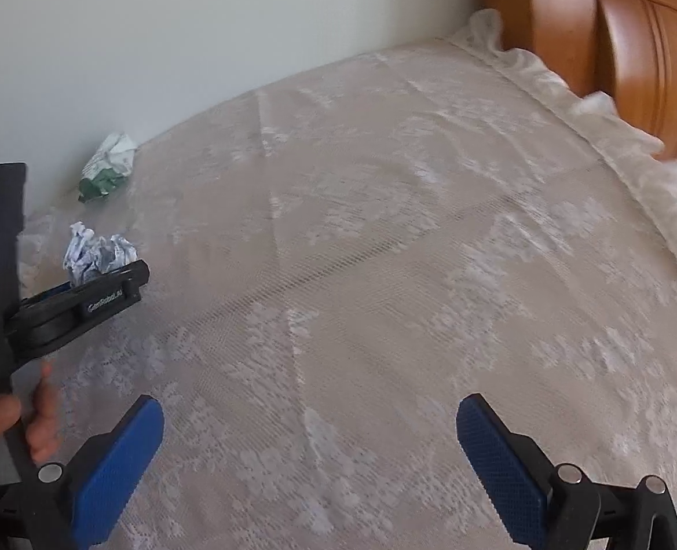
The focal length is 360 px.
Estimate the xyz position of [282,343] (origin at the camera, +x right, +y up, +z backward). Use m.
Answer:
(-0.034, -0.041, -0.212)

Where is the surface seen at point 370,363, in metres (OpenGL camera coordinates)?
(0.018, -0.050, -0.197)

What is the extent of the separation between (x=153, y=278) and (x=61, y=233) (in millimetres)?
204

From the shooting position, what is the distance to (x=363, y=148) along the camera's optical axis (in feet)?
0.945

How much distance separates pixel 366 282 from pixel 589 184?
0.204m

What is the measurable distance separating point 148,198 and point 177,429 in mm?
230

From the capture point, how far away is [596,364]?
17.0cm

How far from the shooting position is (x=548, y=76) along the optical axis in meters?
0.299

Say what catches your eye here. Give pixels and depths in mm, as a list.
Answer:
- paper ball [99, 253]: 225 mm

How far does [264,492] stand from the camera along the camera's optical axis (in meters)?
0.168

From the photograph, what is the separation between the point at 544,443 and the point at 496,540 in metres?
0.059

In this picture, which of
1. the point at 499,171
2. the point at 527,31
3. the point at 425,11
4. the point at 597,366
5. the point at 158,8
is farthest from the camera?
the point at 425,11

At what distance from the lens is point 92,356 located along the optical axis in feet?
0.750

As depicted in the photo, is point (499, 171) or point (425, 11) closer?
point (499, 171)

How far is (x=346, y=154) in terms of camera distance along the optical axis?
0.943 feet

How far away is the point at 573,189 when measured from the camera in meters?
0.231

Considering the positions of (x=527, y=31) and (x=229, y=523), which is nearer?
(x=229, y=523)

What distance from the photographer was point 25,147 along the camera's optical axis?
1.010ft
